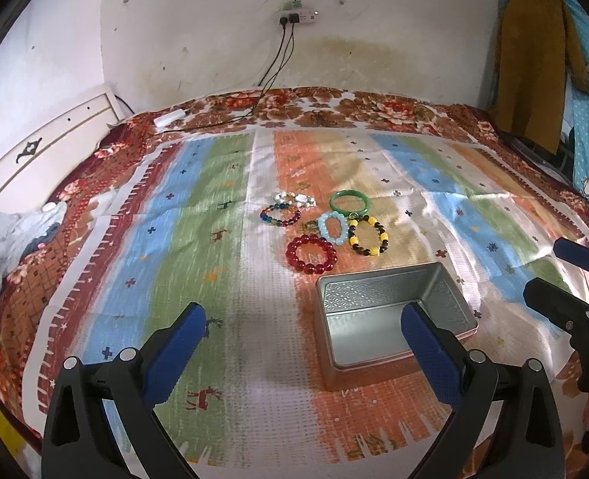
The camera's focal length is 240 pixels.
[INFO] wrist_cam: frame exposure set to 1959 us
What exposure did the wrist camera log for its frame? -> 1959 us
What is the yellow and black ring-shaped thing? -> It looks like a beaded bracelet.
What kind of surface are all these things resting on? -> They are resting on a cloth with colourful stripes and small printed figures.
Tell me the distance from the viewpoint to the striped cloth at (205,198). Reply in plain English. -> Looks like 43.5 centimetres.
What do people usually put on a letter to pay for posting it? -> A postage stamp
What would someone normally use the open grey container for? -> It is normally used for holding or storing small items.
